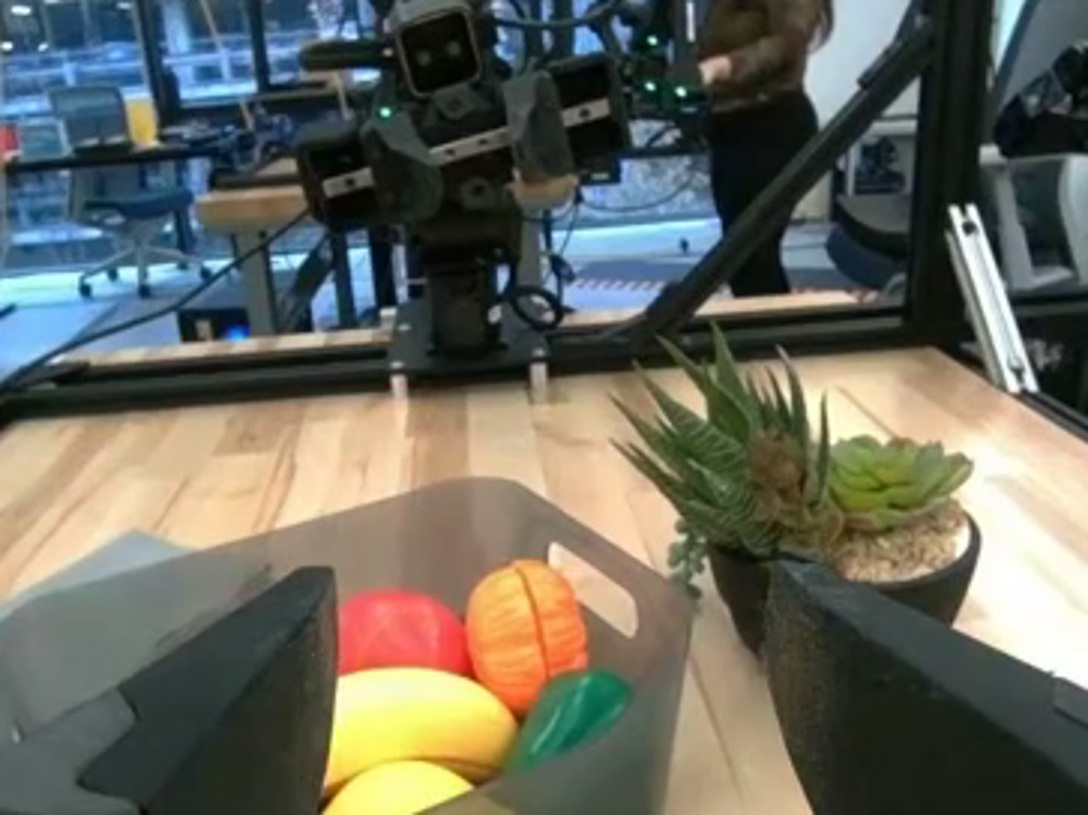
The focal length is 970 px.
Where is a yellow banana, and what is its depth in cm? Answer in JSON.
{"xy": [427, 714], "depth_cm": 29.8}
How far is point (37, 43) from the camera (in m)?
4.111
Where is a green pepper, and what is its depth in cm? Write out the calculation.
Pixel: (585, 696)
Endpoints: (521, 734), (625, 682)
Apparent size = sqrt((625 - 521)**2 + (734 - 682)**2) = 116 px
Physical size ~ 3.6 cm
Depth = focal length * physical size / apparent size = 970 * 3.6 / 116 = 30.1 cm
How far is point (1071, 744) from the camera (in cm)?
6.3
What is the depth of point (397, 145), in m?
0.538
